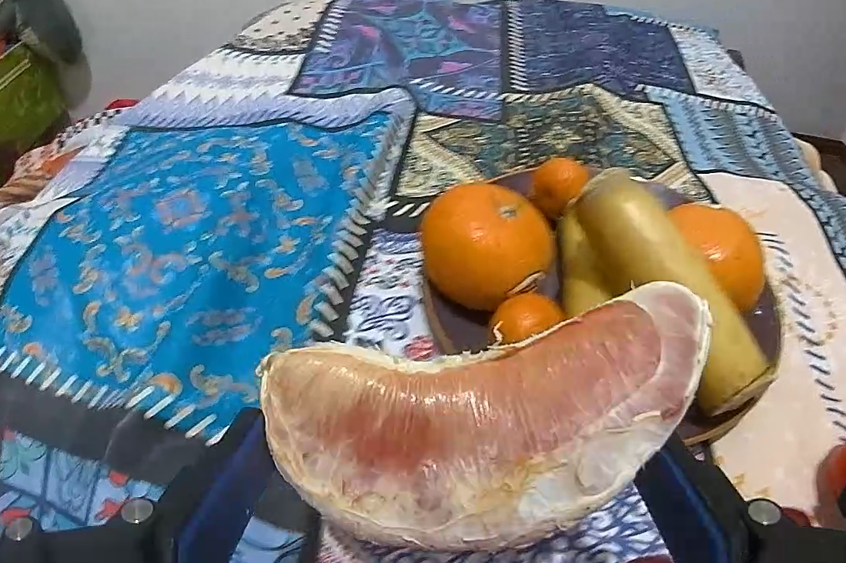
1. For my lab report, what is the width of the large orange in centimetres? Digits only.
5.9
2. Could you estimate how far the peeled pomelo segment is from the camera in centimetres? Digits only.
9.2
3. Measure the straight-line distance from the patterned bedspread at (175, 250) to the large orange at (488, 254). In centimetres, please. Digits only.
16.8
